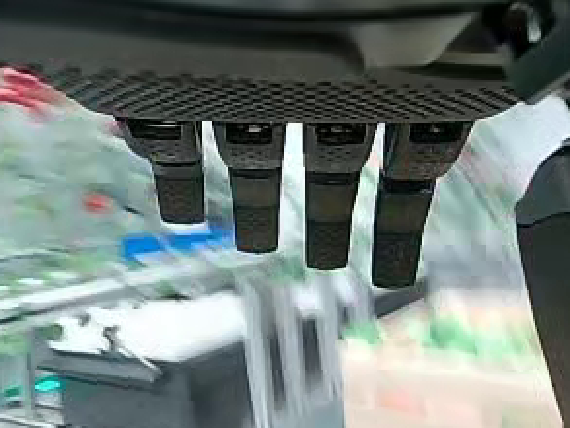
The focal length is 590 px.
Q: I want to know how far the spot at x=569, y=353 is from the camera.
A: 7.7 centimetres
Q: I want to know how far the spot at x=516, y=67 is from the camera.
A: 6.5 centimetres
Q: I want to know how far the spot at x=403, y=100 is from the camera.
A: 8.6 centimetres
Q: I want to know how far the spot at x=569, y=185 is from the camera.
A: 6.8 centimetres
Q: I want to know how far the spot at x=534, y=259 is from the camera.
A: 7.8 centimetres
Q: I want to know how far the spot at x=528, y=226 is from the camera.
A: 7.7 centimetres
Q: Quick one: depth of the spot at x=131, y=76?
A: 8.2 centimetres
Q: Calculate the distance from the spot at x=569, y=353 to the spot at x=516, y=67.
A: 3.9 centimetres
